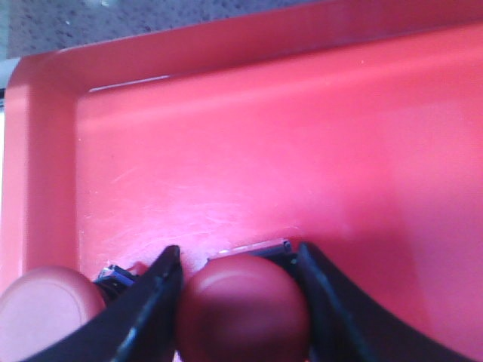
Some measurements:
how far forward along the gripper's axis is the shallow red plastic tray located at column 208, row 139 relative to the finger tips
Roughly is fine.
~11 cm.
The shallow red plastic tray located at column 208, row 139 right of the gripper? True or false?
False.
